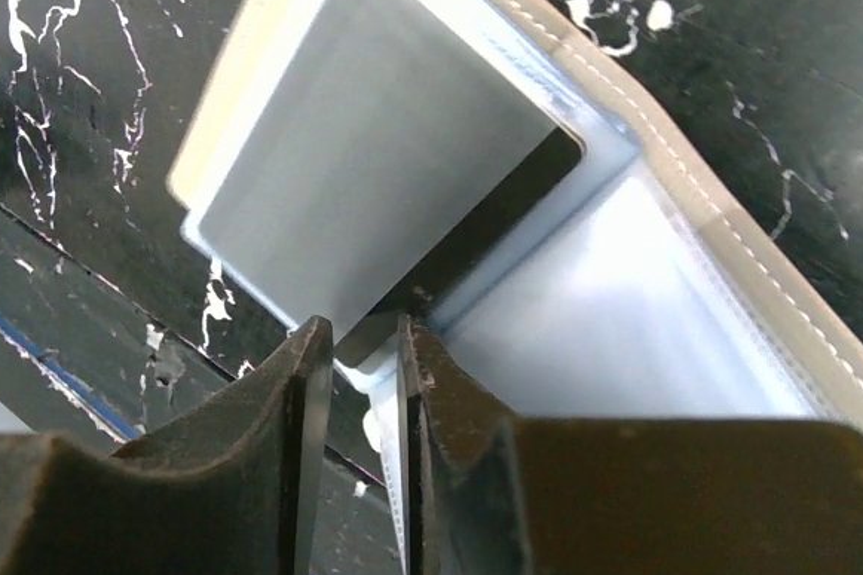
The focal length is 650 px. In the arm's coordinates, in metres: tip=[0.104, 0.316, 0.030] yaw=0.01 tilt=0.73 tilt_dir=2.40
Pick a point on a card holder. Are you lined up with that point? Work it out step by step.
Card holder: pixel (623, 306)
Spot straight below the gripper: (374, 320)
Error right in the picture ~ 0.054 m
Error up in the picture ~ 0.016 m
Picture right, in the arm's axes = (cos(yaw), sin(yaw)) = (cos(0.01), sin(0.01)) = (1.000, 0.010)
Picture up, in the arm's axes = (-sin(yaw), cos(yaw)) = (-0.010, 1.000)
Move = error right * picture right + error up * picture up = 0.054 * (1.000, 0.010) + 0.016 * (-0.010, 1.000) = (0.054, 0.017) m
Goal = tip + move = (0.104, 0.316) + (0.054, 0.017) = (0.158, 0.333) m
Distance to move = sqrt(0.054**2 + 0.017**2) = 0.057 m
Lined up (within 0.02 m)? 0.057 >= 0.02, so no
